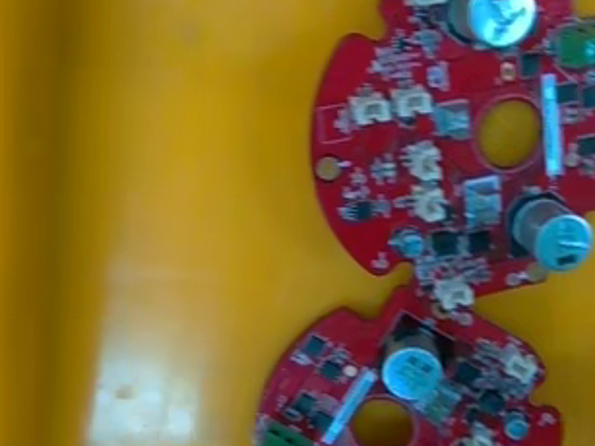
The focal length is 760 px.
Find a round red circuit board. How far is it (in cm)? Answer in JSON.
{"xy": [375, 125], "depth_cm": 19.3}
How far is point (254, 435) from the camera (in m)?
0.238
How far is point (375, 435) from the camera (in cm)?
23.5
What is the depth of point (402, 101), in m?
0.188
